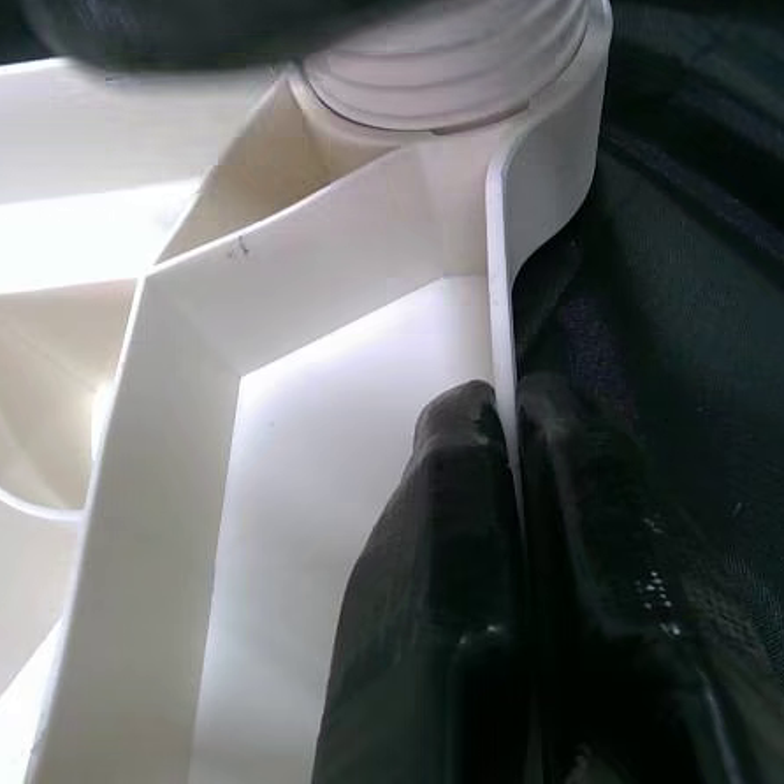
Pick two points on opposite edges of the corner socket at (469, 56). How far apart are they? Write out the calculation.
Real size ~ 4.3 cm
Edge pixels: (339, 115), (586, 4)
Apparent size = sqrt((586 - 339)**2 + (115 - 4)**2) = 271 px
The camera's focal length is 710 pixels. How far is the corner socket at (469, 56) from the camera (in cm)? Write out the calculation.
Depth = focal length * real size / apparent size = 710 * 4.3 / 271 = 11.3 cm
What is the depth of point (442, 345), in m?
0.139
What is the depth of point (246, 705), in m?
0.115
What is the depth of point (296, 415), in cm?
14.0
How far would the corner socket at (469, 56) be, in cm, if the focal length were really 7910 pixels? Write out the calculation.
Depth = focal length * real size / apparent size = 7910 * 4.3 / 271 = 125.5 cm
